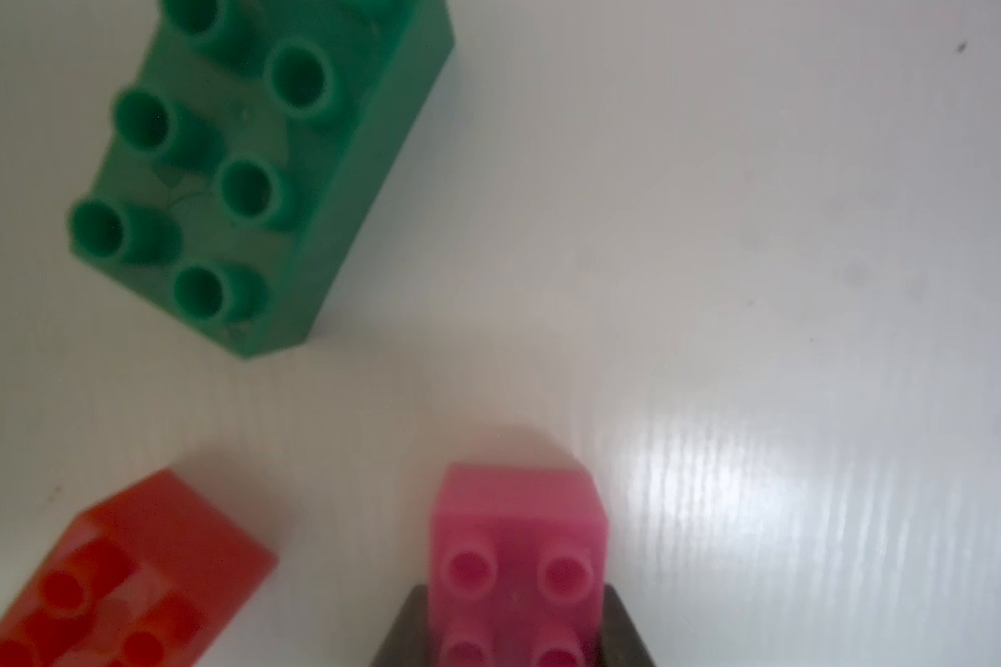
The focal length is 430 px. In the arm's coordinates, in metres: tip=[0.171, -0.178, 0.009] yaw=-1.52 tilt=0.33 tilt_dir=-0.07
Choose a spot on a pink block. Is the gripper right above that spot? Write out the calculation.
Pink block: at (520, 522)
Where the gripper would land: (512, 605)
Error right in the picture ≈ 0.000 m
Error up in the picture ≈ 0.028 m
Picture right, in the arm's axes = (cos(yaw), sin(yaw)) = (cos(-1.52), sin(-1.52)) = (0.051, -0.999)
Picture up, in the arm's axes = (-sin(yaw), cos(yaw)) = (0.999, 0.051)
Move = error right · picture right + error up · picture up = 0.000 · (0.051, -0.999) + 0.028 · (0.999, 0.051) = (0.028, 0.001) m
New position = tip + move = (0.171, -0.178) + (0.028, 0.001) = (0.199, -0.177) m
Length of the move = √(0.028² + 0.001²) = 0.028 m
Lined up (within 0.02 m)? 0.028 ≥ 0.02, so no
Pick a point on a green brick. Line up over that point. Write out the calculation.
Green brick: at (266, 112)
Where the gripper would land: (512, 605)
Error right in the picture ≈ -0.037 m
Error up in the picture ≈ 0.090 m
Picture right, in the arm's axes = (cos(yaw), sin(yaw)) = (cos(-1.52), sin(-1.52)) = (0.051, -0.999)
Picture up, in the arm's axes = (-sin(yaw), cos(yaw)) = (0.999, 0.051)
Move = error right · picture right + error up · picture up = -0.037 · (0.051, -0.999) + 0.090 · (0.999, 0.051) = (0.088, 0.042) m
New position = tip + move = (0.171, -0.178) + (0.088, 0.042) = (0.259, -0.136) m
Length of the move = √(0.088² + 0.042²) = 0.098 m
Lined up before moving (within 0.02 m)? 0.098 ≥ 0.02, so no
